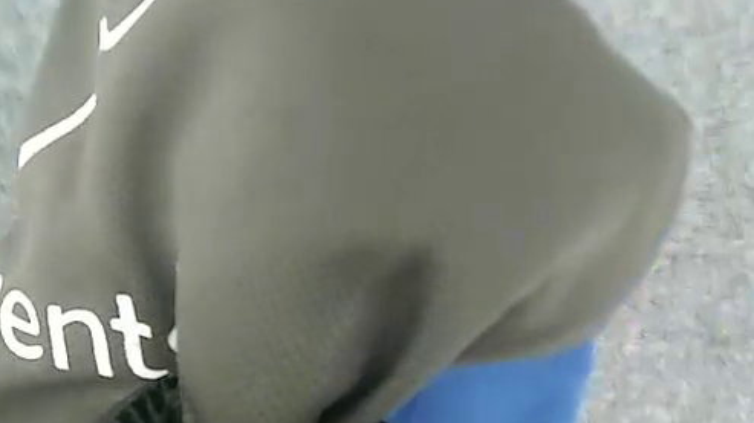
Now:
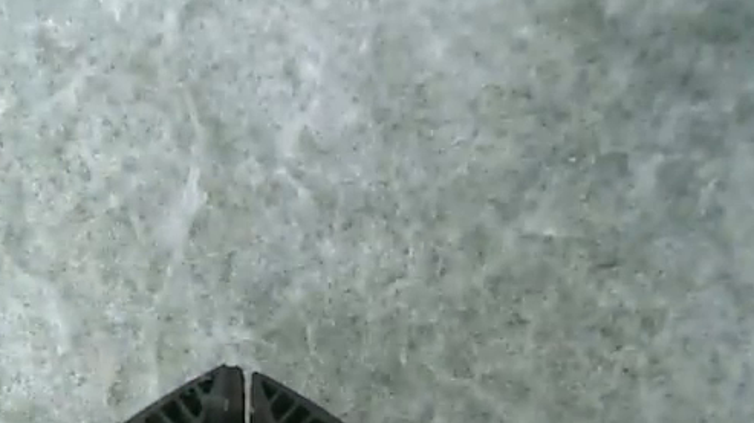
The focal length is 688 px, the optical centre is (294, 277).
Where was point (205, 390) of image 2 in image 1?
on the gripper
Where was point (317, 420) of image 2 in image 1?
on the gripper
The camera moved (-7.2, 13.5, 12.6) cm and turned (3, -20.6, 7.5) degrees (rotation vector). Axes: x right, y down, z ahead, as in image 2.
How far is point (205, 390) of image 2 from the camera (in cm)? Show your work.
Same point in image 1: it moves with the camera, so can't triangulate
Depth ≈ 12.6 cm
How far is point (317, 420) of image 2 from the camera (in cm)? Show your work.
Same point in image 1: it moves with the camera, so can't triangulate
Depth ≈ 11.4 cm
